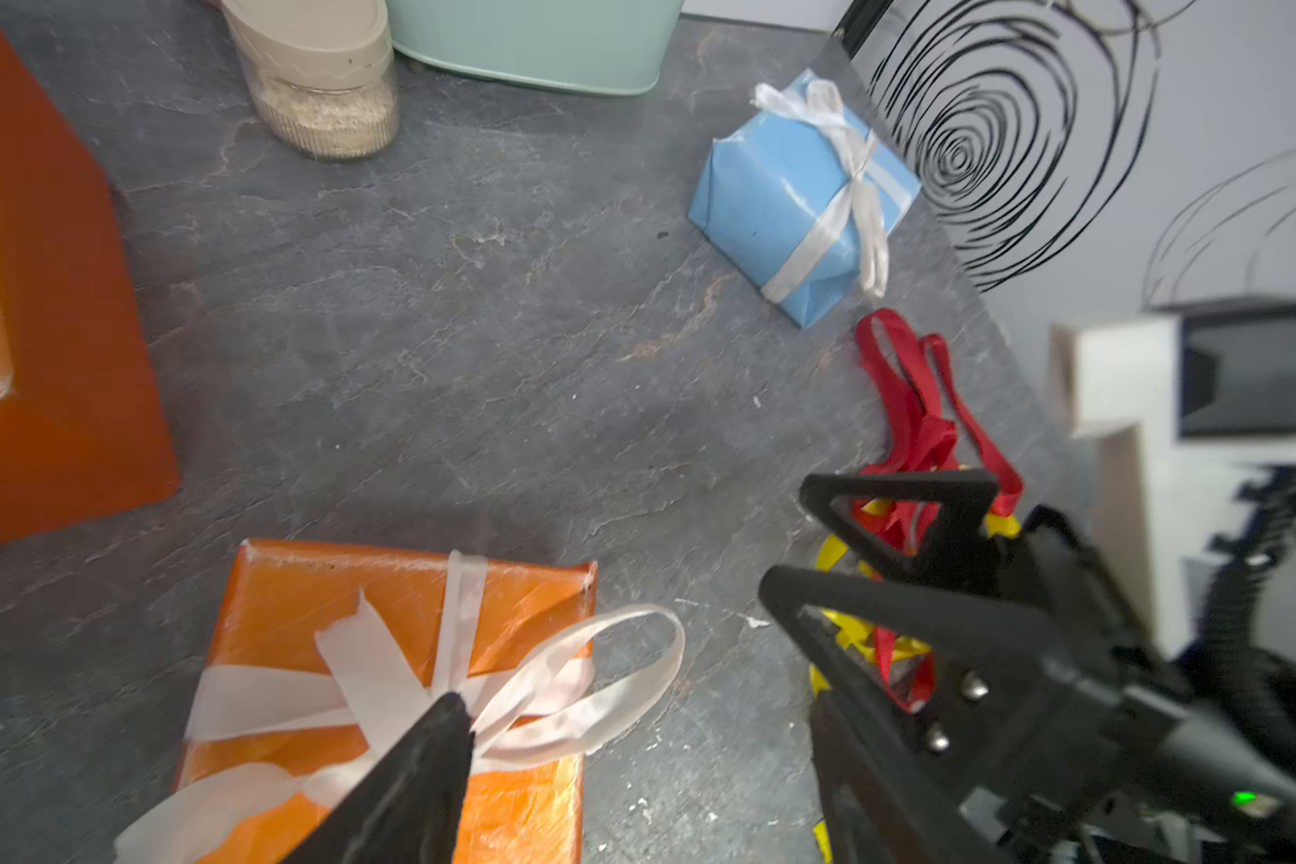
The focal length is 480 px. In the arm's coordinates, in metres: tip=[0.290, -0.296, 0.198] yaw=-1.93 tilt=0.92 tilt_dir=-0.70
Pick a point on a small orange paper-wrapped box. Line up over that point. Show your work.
Small orange paper-wrapped box: pixel (299, 586)
Going straight down, the gripper lands at: (531, 678)
Error right in the picture: about -0.082 m
Error up in the picture: about 0.030 m
Picture right, in the arm's axes = (cos(yaw), sin(yaw)) = (cos(-1.93), sin(-1.93)) = (-0.352, -0.936)
Picture up, in the arm's axes = (-sin(yaw), cos(yaw)) = (0.936, -0.352)
Move = error right * picture right + error up * picture up = -0.082 * (-0.352, -0.936) + 0.030 * (0.936, -0.352) = (0.057, 0.066) m
Target = tip + move = (0.290, -0.296) + (0.057, 0.066) = (0.347, -0.230) m
Length of the move = sqrt(0.057^2 + 0.066^2) = 0.087 m
Lined up before the move (within 0.02 m)? 0.087 >= 0.02, so no
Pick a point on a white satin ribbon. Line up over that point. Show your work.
White satin ribbon: pixel (371, 694)
Going straight down, the gripper lands at: (531, 678)
Error right in the picture: about -0.053 m
Error up in the picture: about -0.003 m
Picture right, in the arm's axes = (cos(yaw), sin(yaw)) = (cos(-1.93), sin(-1.93)) = (-0.352, -0.936)
Picture up, in the arm's axes = (-sin(yaw), cos(yaw)) = (0.936, -0.352)
Move = error right * picture right + error up * picture up = -0.053 * (-0.352, -0.936) + (-0.003) * (0.936, -0.352) = (0.016, 0.051) m
Target = tip + move = (0.290, -0.296) + (0.016, 0.051) = (0.306, -0.245) m
Length of the move = sqrt(0.016^2 + 0.051^2) = 0.053 m
Lined up before the move (within 0.02 m)? 0.053 >= 0.02, so no
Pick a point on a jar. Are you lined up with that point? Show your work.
Jar: pixel (314, 46)
Going straight down, the gripper lands at: (531, 678)
Error right in the picture: about -0.130 m
Error up in the picture: about 0.281 m
Picture right, in the arm's axes = (cos(yaw), sin(yaw)) = (cos(-1.93), sin(-1.93)) = (-0.352, -0.936)
Picture up, in the arm's axes = (-sin(yaw), cos(yaw)) = (0.936, -0.352)
Move = error right * picture right + error up * picture up = -0.130 * (-0.352, -0.936) + 0.281 * (0.936, -0.352) = (0.309, 0.023) m
Target = tip + move = (0.290, -0.296) + (0.309, 0.023) = (0.599, -0.273) m
Length of the move = sqrt(0.309^2 + 0.023^2) = 0.310 m
Lined up (within 0.02 m)? 0.310 >= 0.02, so no
